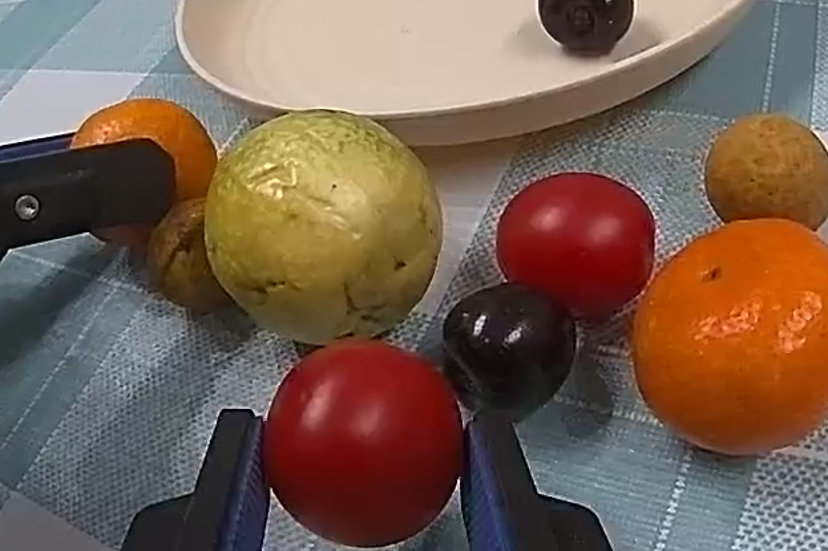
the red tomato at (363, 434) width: 28 mm
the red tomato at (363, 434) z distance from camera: 106 mm
